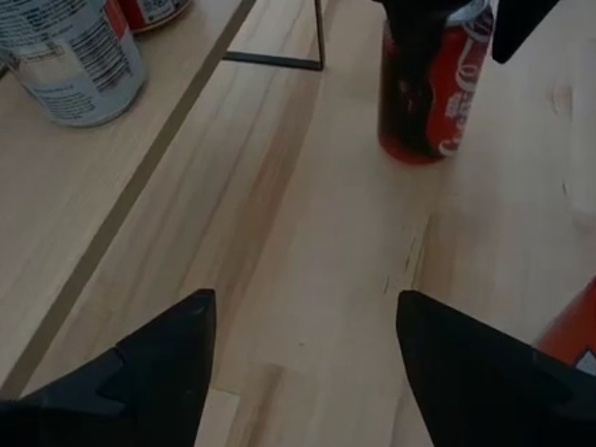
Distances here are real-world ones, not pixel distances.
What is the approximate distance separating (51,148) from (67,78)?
0.038m

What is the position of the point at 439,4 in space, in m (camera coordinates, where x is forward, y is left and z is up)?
(0.217, -0.065, 0.101)

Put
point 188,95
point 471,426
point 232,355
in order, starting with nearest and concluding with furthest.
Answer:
point 471,426 < point 188,95 < point 232,355

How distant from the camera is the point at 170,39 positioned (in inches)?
9.81

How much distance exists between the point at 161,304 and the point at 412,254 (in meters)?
0.182

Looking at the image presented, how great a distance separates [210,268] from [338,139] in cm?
15.3

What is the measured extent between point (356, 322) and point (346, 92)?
0.715 feet

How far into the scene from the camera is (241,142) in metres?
0.402

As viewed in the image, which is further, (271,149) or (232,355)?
(271,149)

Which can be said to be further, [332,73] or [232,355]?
[332,73]

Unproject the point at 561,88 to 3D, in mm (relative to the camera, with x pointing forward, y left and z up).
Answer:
(396, -218, 112)

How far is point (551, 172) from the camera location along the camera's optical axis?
0.352 m

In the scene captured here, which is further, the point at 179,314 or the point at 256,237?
the point at 256,237

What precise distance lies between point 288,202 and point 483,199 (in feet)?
0.472

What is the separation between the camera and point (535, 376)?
0.221 ft

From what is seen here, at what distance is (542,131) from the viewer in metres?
0.374

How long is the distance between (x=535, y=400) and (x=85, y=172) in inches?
7.67

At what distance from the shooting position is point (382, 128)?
1.174 ft

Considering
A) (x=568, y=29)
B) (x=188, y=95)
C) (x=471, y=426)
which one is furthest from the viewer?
(x=568, y=29)

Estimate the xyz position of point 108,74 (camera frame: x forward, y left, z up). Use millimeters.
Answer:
(202, 85, 67)

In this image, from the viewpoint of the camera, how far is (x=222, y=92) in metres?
0.440

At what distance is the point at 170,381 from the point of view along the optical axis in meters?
0.069

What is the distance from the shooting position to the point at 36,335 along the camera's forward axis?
162mm
